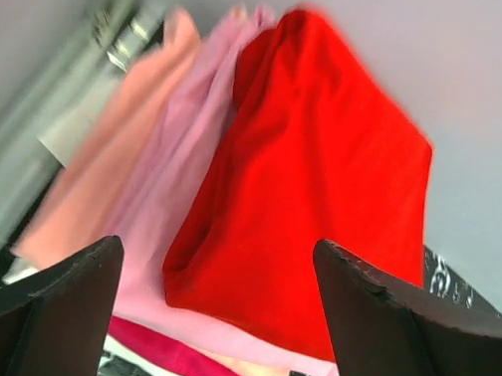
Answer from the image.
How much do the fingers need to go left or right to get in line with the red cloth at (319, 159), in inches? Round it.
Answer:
2 inches to the right
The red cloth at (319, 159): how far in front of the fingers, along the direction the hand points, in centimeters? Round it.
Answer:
about 9 centimeters
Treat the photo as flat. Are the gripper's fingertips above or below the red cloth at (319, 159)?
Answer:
below
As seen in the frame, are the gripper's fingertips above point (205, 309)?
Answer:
yes
